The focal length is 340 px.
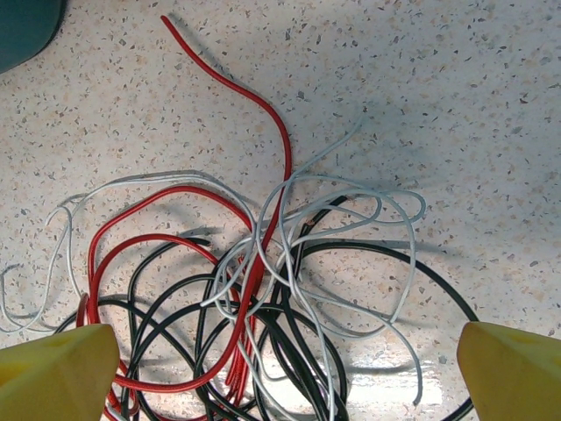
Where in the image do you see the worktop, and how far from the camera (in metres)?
(492, 105), 0.151 metres

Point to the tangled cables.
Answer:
[263,298]

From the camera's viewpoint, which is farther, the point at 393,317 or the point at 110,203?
the point at 110,203

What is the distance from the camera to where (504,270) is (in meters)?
0.152

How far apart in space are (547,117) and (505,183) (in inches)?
1.28

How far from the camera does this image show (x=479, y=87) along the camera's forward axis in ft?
0.500

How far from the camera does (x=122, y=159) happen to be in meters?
0.198

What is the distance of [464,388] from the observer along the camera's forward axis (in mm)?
157

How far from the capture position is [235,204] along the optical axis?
0.597 ft

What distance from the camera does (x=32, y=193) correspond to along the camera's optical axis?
21.5cm

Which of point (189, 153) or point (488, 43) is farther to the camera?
point (189, 153)

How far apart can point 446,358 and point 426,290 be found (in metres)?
0.033

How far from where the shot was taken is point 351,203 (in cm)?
16.7

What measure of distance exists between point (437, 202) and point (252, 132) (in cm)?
9.7

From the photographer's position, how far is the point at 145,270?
196 millimetres

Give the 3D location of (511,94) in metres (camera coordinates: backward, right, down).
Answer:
(-0.149, 0.101, -0.053)

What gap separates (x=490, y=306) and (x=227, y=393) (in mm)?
139

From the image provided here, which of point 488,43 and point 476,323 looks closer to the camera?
point 476,323

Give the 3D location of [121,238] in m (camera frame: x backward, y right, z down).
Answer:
(-0.200, -0.094, 0.014)
